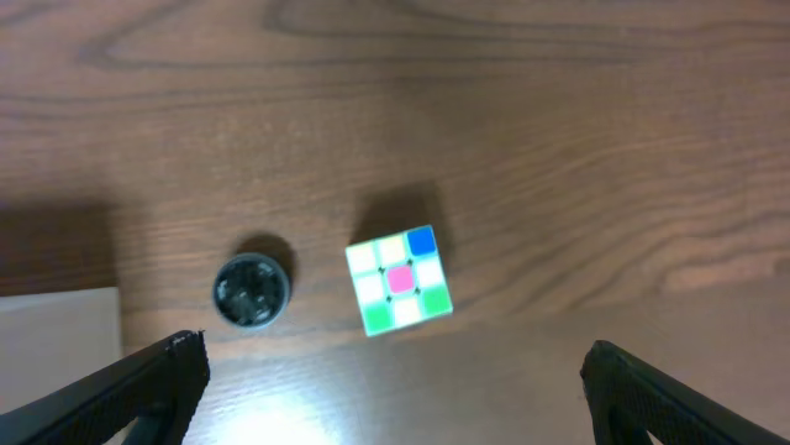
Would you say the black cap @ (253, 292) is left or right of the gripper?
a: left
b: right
a: left
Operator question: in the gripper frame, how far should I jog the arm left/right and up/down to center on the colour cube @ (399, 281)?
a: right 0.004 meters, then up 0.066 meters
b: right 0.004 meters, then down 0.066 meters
b: right 0.004 meters, then down 0.066 meters
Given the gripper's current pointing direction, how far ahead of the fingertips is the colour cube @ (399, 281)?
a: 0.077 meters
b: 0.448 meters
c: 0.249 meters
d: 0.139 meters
d: 0.139 meters
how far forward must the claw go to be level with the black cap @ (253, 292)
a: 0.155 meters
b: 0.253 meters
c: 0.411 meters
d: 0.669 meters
a: 0.155 meters
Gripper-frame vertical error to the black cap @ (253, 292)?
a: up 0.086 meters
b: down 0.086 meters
b: down 0.086 meters
